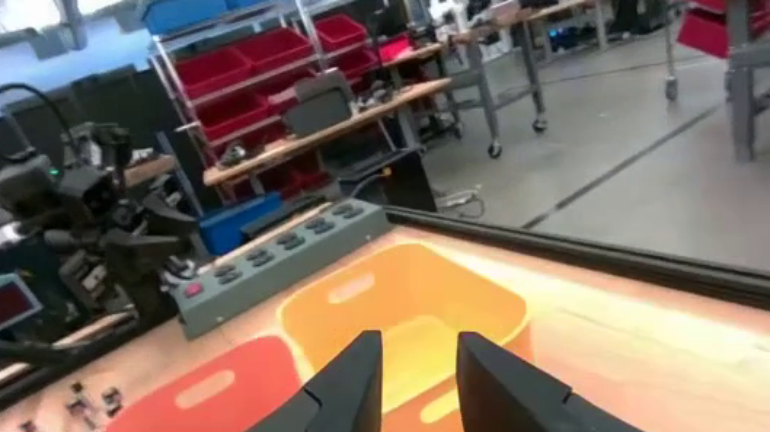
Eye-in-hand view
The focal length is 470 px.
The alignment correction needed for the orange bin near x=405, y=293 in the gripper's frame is 0.016m to the right and 0.125m down.
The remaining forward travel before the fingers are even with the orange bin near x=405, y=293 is 0.310m.
